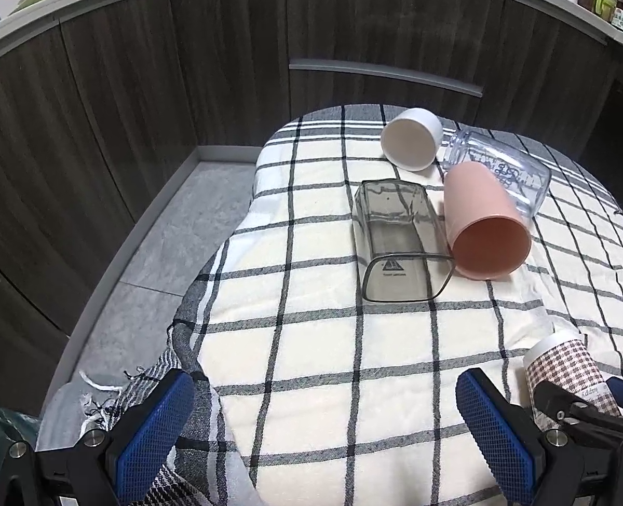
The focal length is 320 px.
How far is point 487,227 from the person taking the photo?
0.263m

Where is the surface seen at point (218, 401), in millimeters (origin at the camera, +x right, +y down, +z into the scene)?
(-60, 93, 180)

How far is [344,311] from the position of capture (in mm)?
241

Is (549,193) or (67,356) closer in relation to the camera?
(549,193)

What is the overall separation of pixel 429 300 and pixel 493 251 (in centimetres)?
8.1

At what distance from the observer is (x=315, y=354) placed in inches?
8.57

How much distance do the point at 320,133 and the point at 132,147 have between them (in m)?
0.669

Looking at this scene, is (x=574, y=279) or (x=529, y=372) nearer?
(x=529, y=372)

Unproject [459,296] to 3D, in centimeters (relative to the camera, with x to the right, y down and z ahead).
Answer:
(12.6, 3.5, 25.0)

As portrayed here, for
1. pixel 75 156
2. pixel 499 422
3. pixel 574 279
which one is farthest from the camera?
pixel 75 156

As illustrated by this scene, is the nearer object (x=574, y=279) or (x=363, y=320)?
(x=363, y=320)

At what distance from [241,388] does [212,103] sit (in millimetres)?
1071

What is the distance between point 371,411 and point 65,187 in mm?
776

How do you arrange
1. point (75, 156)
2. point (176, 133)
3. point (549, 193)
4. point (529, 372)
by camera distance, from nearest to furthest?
point (529, 372) → point (549, 193) → point (75, 156) → point (176, 133)

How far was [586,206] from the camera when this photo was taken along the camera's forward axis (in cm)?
34.3

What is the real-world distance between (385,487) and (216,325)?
0.551 ft

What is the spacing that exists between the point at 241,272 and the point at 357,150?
226 millimetres

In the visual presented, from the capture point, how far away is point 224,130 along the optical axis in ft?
3.591

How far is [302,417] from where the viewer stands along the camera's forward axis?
0.616 feet

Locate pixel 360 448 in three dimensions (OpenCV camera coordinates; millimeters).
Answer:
(30, 123, 172)

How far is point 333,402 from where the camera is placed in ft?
0.637

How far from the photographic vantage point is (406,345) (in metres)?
0.221

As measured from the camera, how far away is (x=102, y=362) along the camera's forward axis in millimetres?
696
